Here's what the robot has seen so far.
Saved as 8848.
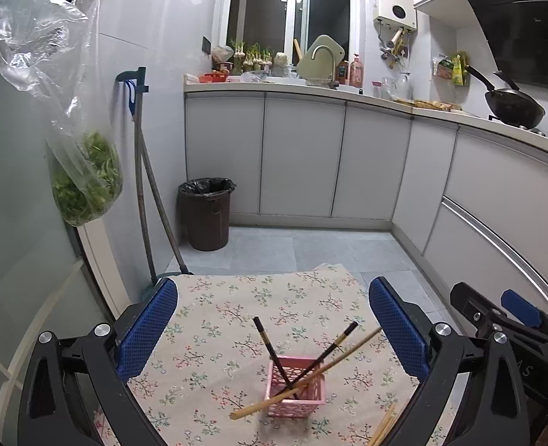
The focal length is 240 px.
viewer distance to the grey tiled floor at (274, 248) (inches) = 47.3
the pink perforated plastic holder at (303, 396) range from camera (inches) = 11.8
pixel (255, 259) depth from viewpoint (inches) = 43.9
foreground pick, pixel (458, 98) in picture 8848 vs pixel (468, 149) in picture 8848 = pixel (468, 149) in picture 8848
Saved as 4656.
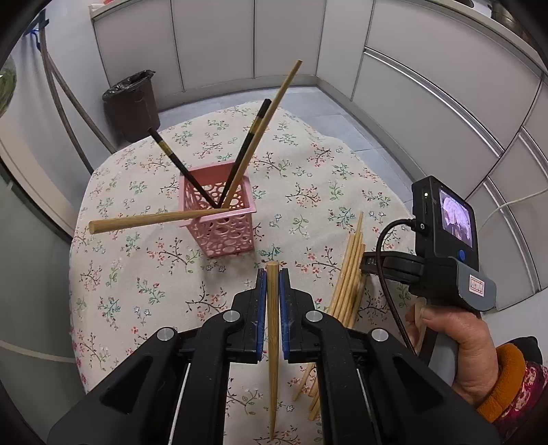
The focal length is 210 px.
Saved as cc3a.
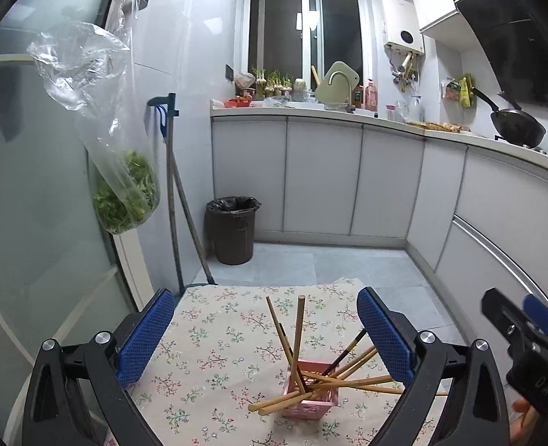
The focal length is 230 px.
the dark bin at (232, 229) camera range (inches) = 42.2
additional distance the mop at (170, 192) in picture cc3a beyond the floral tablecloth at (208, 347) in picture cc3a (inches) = 8.3
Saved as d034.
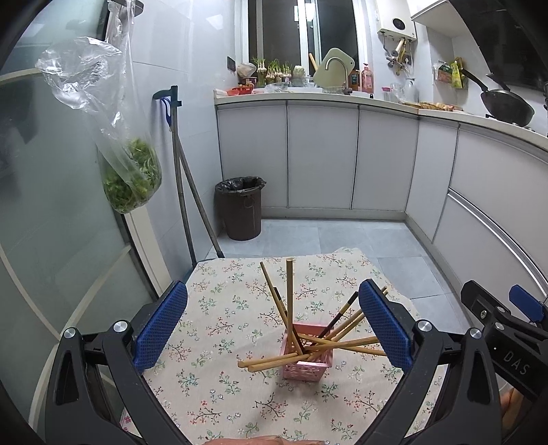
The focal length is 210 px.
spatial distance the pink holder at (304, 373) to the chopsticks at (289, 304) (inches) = 5.4
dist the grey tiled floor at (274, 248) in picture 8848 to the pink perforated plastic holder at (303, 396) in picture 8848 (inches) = 36.1
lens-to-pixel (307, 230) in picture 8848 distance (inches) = 54.2
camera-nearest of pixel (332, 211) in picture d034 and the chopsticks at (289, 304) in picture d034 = chopsticks at (289, 304) in picture d034
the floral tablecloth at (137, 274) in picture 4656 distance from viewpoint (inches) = 10.0
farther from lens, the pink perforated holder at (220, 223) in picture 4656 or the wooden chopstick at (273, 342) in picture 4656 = pink perforated holder
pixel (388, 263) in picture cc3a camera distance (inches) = 47.1
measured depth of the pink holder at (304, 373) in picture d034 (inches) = 11.0
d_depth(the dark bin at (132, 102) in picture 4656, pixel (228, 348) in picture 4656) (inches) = 23.3
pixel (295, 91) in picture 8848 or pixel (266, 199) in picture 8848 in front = pixel (295, 91) in picture 8848
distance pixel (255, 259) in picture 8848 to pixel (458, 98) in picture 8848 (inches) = 68.8
